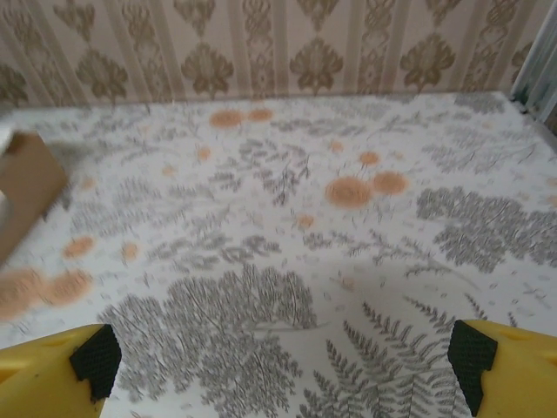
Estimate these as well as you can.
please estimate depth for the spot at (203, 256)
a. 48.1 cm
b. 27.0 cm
b
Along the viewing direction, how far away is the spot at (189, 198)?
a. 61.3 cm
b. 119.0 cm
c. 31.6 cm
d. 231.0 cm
c
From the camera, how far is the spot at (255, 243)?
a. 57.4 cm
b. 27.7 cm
b
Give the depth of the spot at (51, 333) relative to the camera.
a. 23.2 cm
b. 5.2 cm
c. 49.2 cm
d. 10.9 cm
a
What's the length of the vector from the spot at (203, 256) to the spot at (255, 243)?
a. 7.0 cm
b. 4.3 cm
b
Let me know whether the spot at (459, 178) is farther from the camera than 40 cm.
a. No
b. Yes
a
